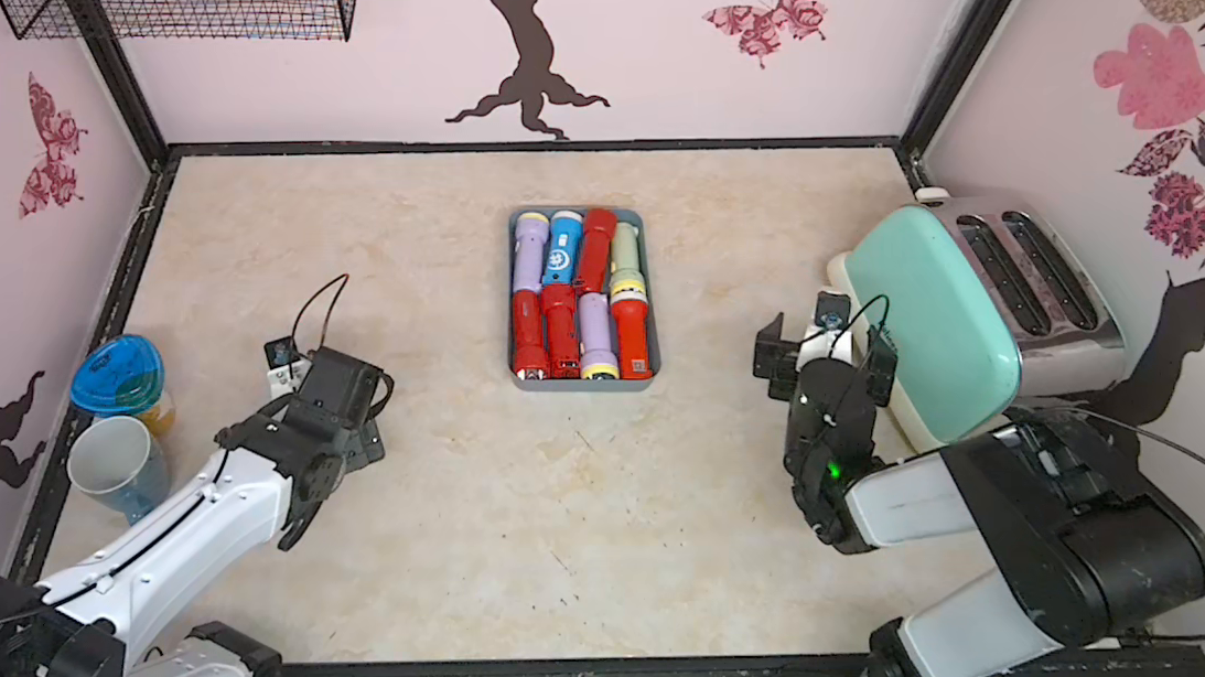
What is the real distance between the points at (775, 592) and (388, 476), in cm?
43.1
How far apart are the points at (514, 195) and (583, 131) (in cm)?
17.4
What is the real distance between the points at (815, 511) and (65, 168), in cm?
96.2
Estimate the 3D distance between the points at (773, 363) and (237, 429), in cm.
53.8
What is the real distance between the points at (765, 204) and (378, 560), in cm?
71.0
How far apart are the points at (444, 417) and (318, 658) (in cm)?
28.0
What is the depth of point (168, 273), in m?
1.091
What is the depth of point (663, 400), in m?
0.966
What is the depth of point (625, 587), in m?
0.838
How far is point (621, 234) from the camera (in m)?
1.082
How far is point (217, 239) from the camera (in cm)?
113.0
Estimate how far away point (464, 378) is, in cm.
98.4
